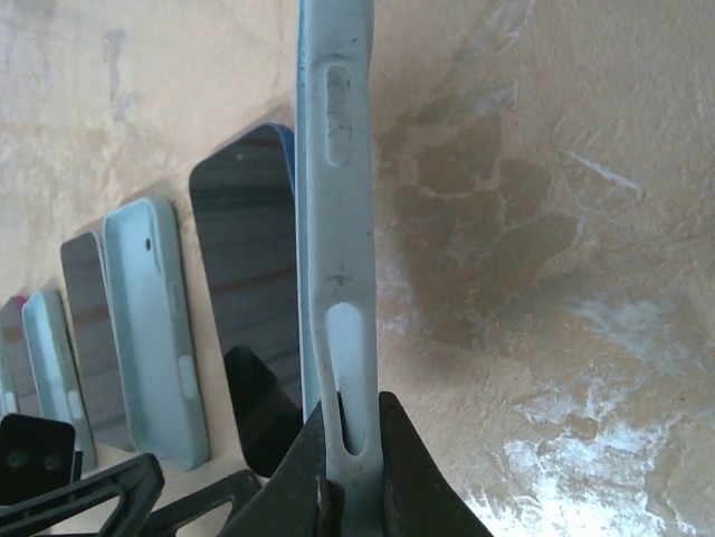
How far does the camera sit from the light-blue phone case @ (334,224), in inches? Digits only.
2.6
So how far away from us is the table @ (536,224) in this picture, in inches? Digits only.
4.8
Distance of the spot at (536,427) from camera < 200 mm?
yes
